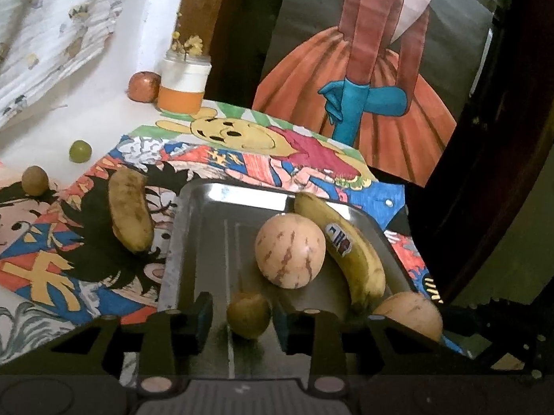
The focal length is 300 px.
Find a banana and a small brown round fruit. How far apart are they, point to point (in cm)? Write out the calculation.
Banana: at (349, 247), depth ~ 23.0 cm
Small brown round fruit: at (250, 312), depth ~ 16.3 cm
Difference in the image plane ~ 8.9 cm
Depth difference = 23.0 - 16.3 = 6.7 cm
Straight-line distance = sqrt(difference in the image plane**2 + depth difference**2) = sqrt(8.9**2 + 6.7**2) = 11.1 cm
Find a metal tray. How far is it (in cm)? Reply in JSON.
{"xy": [219, 220], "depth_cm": 26.3}
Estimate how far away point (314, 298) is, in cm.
21.3
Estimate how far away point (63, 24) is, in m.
0.236
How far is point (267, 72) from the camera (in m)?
0.709
